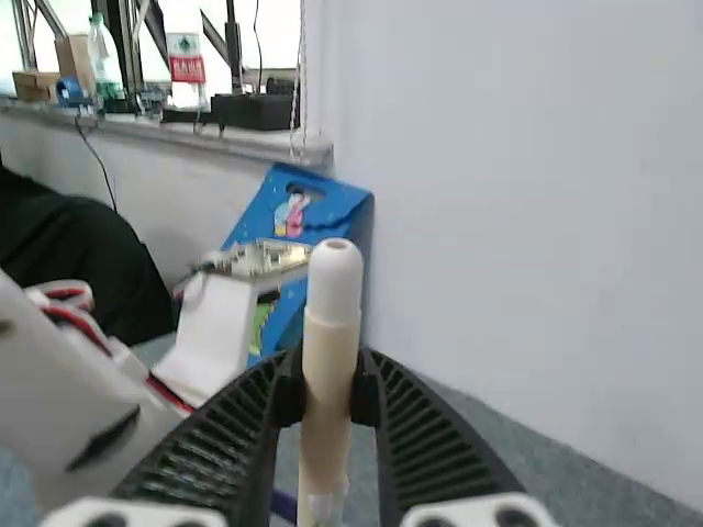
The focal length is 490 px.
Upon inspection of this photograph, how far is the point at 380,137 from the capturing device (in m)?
0.589

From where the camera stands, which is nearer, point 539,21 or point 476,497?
point 476,497

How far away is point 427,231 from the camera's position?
0.566 m

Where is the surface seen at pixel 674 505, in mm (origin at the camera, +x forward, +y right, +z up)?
(430, 273, -211)

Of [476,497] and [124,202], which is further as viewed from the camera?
[124,202]

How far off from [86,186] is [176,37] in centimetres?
55.8

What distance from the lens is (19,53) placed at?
2306 mm

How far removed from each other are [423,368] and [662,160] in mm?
343

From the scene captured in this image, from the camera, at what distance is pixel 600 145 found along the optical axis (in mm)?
423

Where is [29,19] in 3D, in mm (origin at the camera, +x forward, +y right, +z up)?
(2256, -1529, 1127)

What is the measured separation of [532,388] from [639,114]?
10.92 inches

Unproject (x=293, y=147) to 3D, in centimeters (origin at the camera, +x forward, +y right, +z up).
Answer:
(66.9, -9.2, 15.8)

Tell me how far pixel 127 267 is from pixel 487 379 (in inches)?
27.72

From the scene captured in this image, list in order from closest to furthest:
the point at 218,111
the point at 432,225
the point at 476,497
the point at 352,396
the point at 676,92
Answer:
1. the point at 476,497
2. the point at 352,396
3. the point at 676,92
4. the point at 432,225
5. the point at 218,111

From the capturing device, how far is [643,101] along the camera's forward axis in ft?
1.295

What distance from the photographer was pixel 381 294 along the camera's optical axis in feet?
2.080

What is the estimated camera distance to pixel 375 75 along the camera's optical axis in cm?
57.8

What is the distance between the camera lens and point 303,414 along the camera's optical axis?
0.411 feet

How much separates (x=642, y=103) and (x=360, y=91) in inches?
12.29

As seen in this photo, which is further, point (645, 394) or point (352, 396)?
point (645, 394)

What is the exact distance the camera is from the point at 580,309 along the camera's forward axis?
461mm

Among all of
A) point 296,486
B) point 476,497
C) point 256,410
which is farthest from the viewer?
point 296,486

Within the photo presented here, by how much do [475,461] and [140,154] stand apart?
117.2 centimetres
